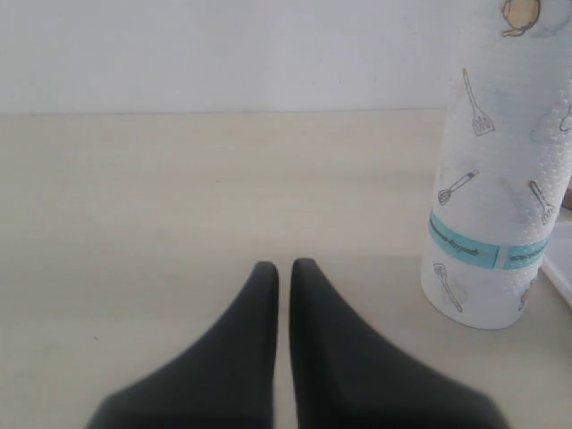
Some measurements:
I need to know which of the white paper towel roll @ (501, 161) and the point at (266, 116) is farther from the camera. The point at (266, 116)
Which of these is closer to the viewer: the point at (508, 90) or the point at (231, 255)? The point at (508, 90)
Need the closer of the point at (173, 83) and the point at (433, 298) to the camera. The point at (433, 298)
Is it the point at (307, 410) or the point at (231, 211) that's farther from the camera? The point at (231, 211)
